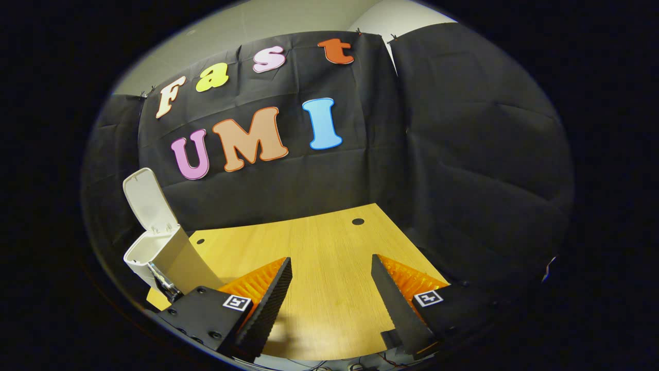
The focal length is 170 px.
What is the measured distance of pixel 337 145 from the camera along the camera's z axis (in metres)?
0.786

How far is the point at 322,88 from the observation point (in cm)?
67.3

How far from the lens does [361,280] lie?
1.378ft

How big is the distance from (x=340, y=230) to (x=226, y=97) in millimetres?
978

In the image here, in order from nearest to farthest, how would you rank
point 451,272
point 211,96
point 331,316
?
point 331,316 → point 211,96 → point 451,272

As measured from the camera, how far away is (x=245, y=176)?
31.04 inches

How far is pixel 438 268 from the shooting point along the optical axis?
80.9cm

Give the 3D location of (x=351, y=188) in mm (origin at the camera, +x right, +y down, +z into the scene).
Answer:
(142, -85, 869)

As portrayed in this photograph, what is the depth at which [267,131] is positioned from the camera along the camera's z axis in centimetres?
72.6

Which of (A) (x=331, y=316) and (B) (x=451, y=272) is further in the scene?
(B) (x=451, y=272)

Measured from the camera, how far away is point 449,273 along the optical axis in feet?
2.362

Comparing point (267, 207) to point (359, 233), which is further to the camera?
point (267, 207)

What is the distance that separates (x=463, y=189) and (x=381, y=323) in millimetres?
704

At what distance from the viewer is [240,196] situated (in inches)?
32.22

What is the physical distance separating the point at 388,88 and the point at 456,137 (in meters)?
0.478

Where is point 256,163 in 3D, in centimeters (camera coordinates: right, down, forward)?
(-33.9, -22.0, 77.4)

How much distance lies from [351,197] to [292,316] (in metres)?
0.702

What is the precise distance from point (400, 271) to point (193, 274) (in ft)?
1.338

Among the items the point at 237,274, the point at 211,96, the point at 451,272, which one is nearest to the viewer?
the point at 237,274

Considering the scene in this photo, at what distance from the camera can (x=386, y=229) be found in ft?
2.101

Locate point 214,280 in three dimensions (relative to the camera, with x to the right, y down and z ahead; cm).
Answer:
(-29.4, 23.6, 33.4)

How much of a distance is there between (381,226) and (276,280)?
0.615m
